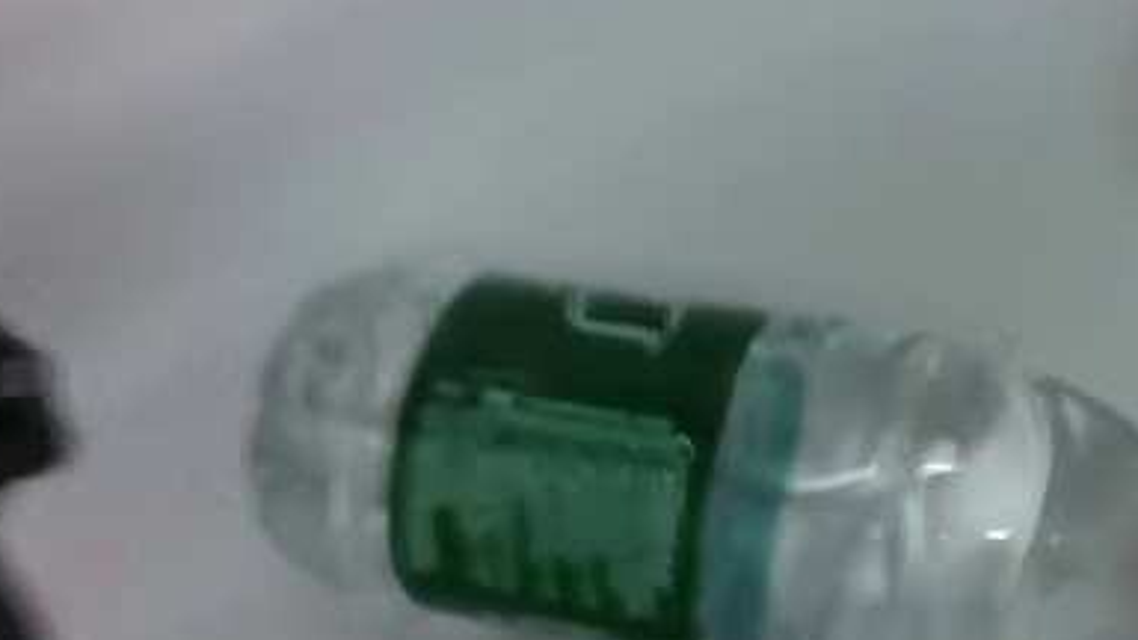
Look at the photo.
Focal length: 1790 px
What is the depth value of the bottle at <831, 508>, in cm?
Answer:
27.0 cm
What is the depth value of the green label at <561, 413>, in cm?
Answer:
27.5 cm
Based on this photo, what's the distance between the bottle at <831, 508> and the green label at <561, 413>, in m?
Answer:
0.044 m
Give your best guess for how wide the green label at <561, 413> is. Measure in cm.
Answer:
5.1 cm
